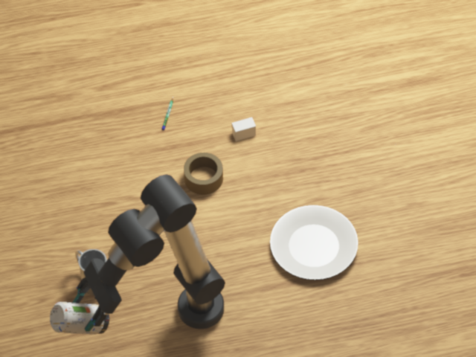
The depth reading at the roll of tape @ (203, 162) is 15 ft.
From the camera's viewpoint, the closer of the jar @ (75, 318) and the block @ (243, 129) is the jar.
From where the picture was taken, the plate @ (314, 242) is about 14 ft away.
